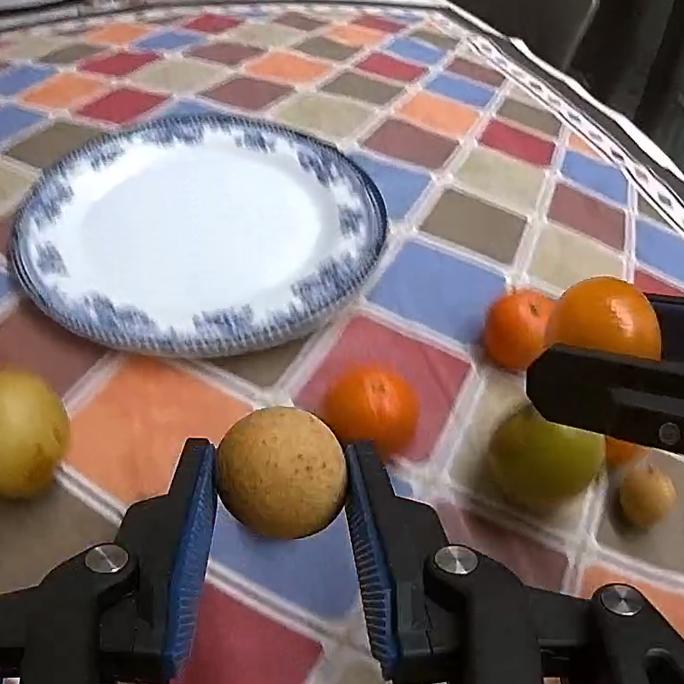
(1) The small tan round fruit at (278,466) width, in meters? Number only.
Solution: 0.026
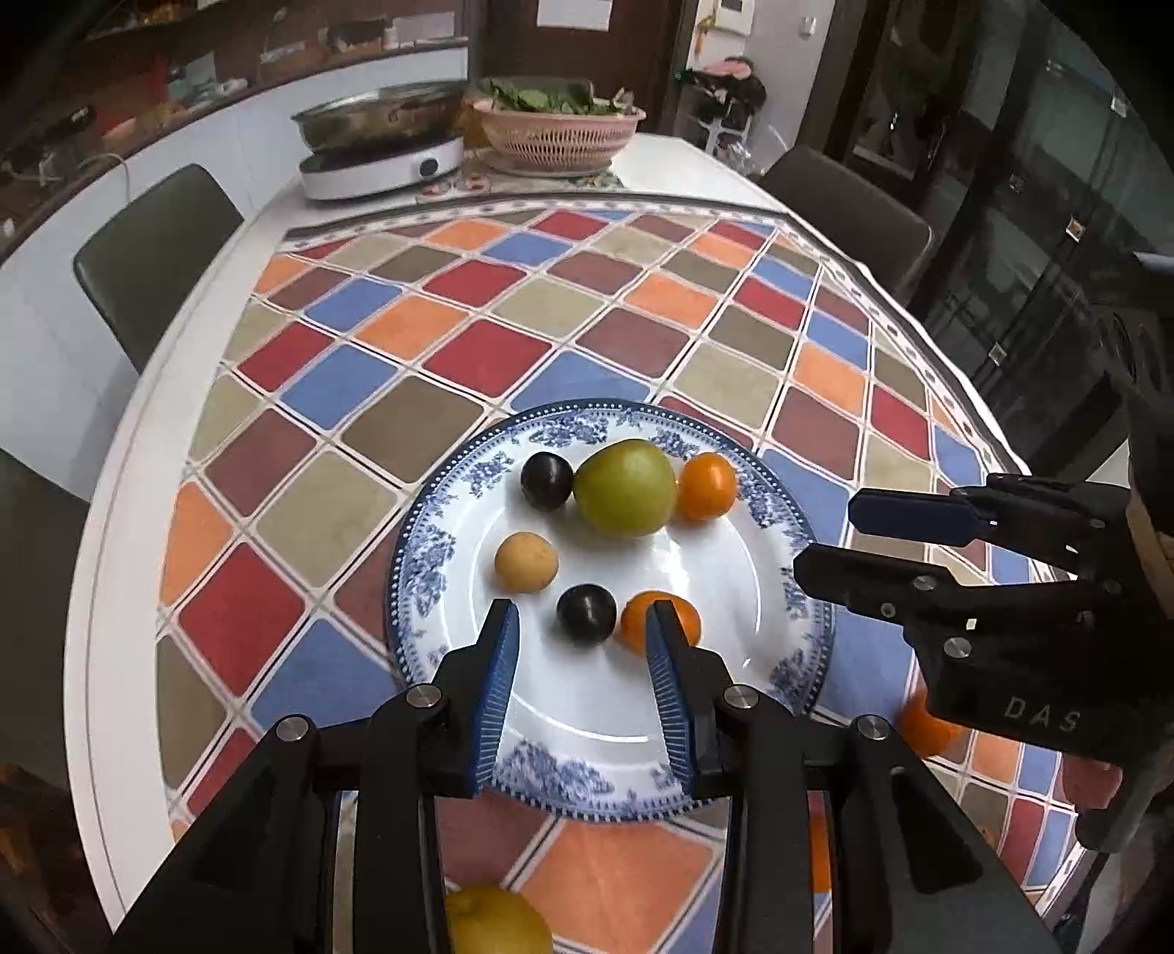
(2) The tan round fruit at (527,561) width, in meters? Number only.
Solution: 0.028
